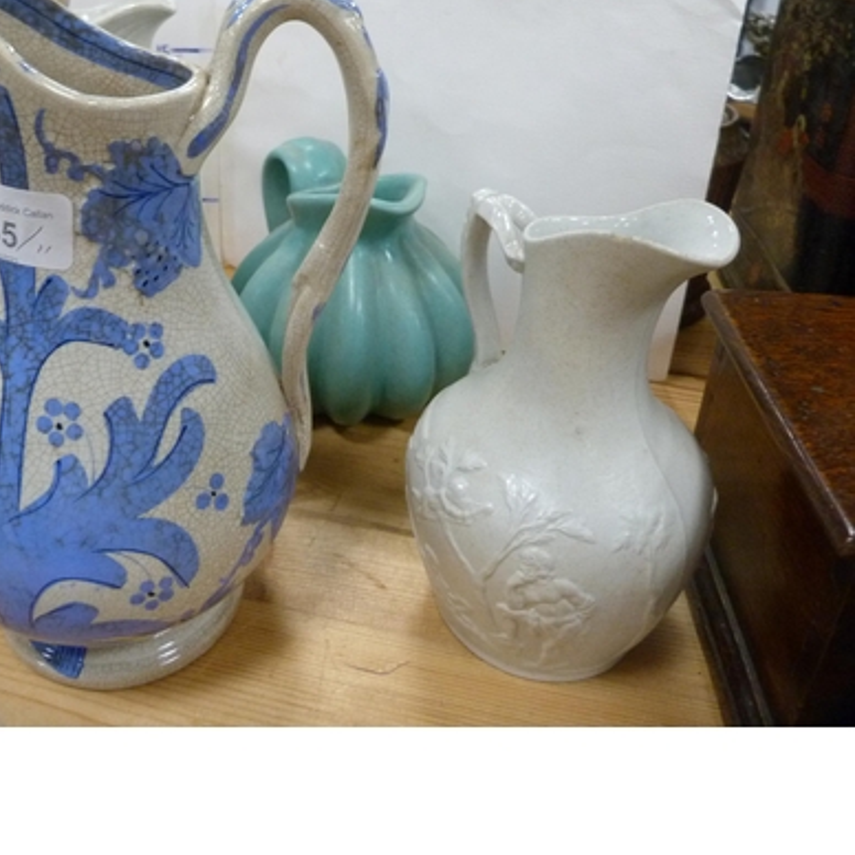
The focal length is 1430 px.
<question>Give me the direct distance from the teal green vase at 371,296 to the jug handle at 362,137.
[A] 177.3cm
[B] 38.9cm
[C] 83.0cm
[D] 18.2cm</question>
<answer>D</answer>
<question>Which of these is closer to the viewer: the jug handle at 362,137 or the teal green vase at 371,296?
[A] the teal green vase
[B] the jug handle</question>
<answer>B</answer>
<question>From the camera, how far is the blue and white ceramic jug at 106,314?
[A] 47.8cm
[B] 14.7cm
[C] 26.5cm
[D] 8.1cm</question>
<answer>A</answer>
